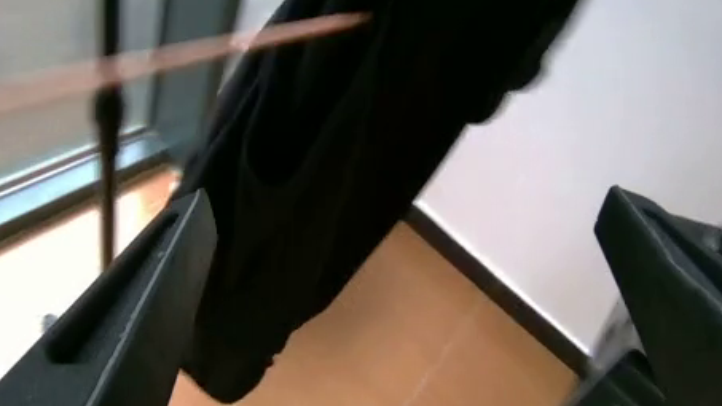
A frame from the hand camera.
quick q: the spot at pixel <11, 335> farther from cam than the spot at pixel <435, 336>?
no
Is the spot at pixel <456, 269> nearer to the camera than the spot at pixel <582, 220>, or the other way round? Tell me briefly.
Closer: the spot at pixel <582, 220>
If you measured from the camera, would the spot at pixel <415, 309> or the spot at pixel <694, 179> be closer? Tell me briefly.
Going with the spot at pixel <694, 179>.
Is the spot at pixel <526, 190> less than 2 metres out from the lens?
yes
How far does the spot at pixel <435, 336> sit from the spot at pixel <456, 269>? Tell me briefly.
About 0.27 metres.
